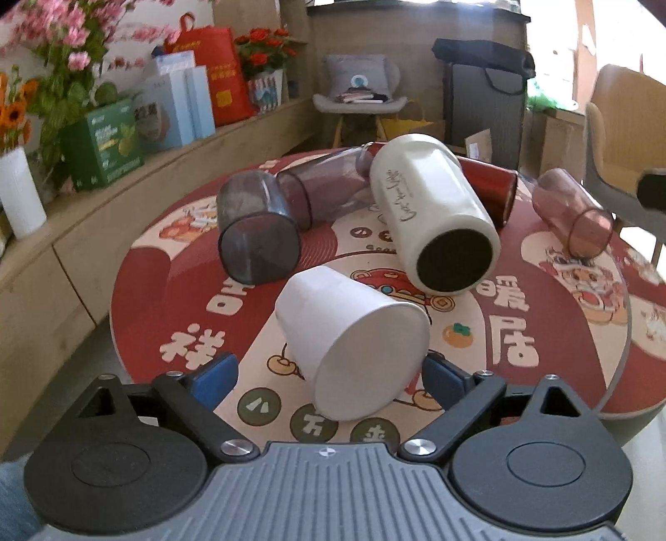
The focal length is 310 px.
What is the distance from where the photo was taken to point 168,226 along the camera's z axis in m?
0.35

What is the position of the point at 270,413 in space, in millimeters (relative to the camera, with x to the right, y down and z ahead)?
(-31, 71, 155)

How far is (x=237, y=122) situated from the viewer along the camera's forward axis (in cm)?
103.3

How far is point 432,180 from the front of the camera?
0.21 m

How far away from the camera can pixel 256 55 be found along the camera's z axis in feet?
3.41

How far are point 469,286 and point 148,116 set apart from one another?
0.98m

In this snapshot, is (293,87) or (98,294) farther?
(293,87)

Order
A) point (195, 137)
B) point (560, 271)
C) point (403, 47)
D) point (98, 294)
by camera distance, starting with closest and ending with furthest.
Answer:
point (560, 271), point (98, 294), point (195, 137), point (403, 47)

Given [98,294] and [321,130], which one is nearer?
[98,294]

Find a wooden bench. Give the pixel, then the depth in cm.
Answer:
[125, 196], 60.1 cm

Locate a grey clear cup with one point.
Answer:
(256, 233)

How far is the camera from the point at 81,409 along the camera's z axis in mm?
63

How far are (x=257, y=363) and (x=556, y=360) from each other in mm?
196

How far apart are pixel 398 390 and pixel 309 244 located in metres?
0.17

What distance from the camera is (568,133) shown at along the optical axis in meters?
1.23

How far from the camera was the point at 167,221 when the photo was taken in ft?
1.21

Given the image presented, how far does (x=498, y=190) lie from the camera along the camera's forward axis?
26.7 cm

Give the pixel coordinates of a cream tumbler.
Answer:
(433, 212)

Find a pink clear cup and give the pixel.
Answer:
[577, 212]

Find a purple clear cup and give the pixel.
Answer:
(329, 187)

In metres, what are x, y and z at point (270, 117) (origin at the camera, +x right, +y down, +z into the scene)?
(-0.254, -0.727, 1.216)

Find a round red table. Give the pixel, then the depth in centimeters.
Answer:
(150, 291), 24.7 centimeters

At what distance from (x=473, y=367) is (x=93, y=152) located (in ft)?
2.61
